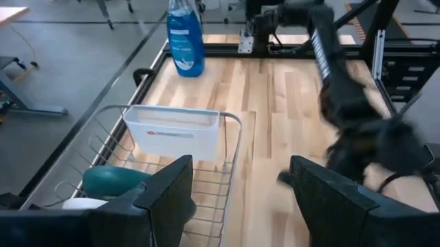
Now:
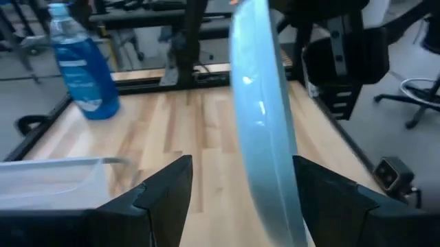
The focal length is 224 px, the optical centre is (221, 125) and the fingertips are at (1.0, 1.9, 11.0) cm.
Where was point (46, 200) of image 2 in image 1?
[186, 132]
